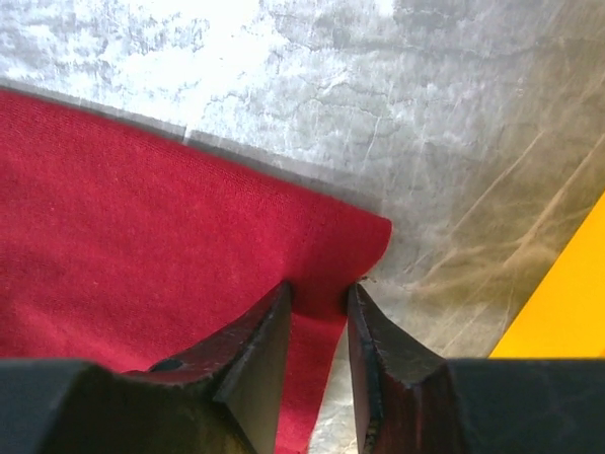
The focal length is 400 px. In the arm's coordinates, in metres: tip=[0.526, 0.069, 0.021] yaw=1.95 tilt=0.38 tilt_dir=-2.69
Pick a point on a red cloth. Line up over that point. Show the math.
Red cloth: at (143, 240)
Spot straight below the gripper: (318, 289)
Error right in the image ~ -0.063 m
Error up in the image ~ 0.021 m
Image right, in the arm's axes = (cos(yaw), sin(yaw)) = (cos(1.95), sin(1.95)) = (-0.370, 0.929)
Image up, in the arm's axes = (-sin(yaw), cos(yaw)) = (-0.929, -0.370)
Move = error right * image right + error up * image up = -0.063 * (-0.370, 0.929) + 0.021 * (-0.929, -0.370) = (0.004, -0.066) m
Target = tip + move = (0.526, 0.069) + (0.004, -0.066) = (0.530, 0.003) m
Length of the move = sqrt(0.004**2 + (-0.066)**2) = 0.066 m
Lined up before the move (within 0.02 m)? 0.066 >= 0.02, so no
